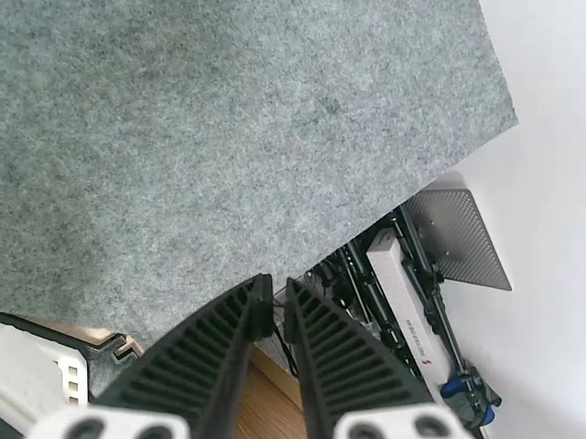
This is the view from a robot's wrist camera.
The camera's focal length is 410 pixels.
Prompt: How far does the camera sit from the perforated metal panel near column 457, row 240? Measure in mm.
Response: 1018 mm

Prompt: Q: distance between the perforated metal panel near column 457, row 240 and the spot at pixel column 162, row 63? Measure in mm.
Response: 902 mm

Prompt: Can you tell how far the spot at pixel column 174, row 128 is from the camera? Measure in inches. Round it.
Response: 11 in

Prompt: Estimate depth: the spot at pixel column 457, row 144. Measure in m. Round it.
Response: 0.40 m

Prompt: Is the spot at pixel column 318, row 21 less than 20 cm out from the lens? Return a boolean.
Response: false

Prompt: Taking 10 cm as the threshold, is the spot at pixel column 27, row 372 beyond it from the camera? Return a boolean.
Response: true

